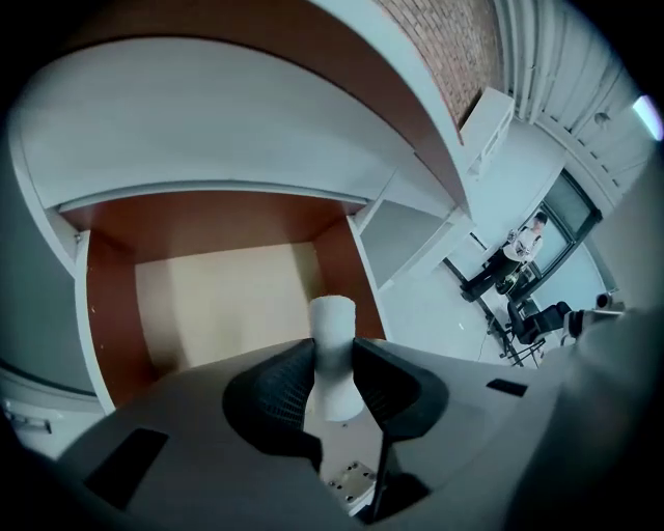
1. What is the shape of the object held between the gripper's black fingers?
Roughly cylindrical
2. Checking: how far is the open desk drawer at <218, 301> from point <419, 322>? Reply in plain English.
approx 1.429 m
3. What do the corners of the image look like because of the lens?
They are dark, almost black.
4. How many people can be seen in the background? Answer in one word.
One
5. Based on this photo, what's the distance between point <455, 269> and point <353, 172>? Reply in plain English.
That's roughly 2.983 m.
